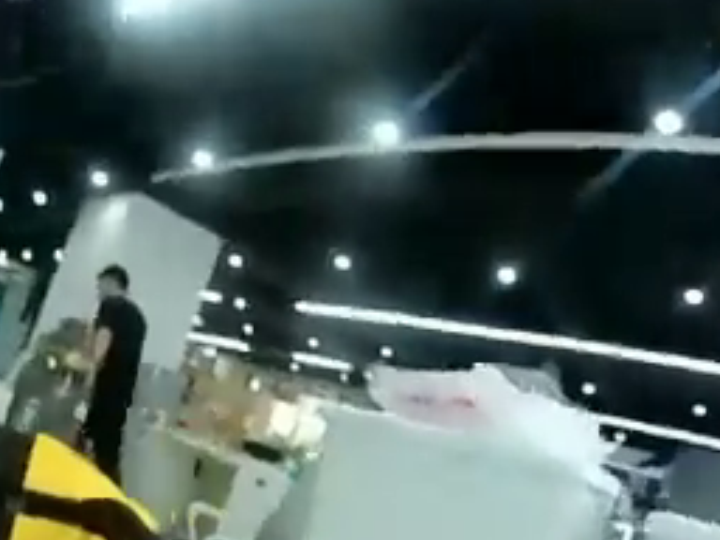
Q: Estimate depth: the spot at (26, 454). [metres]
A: 0.153 metres.
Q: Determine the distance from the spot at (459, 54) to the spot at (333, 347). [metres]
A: 3.356 metres.
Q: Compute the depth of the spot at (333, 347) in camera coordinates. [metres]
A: 5.606 metres.
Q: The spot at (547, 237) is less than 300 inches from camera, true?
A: Yes.
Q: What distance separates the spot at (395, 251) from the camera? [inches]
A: 201.0 inches.
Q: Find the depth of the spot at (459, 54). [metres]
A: 2.911 metres.
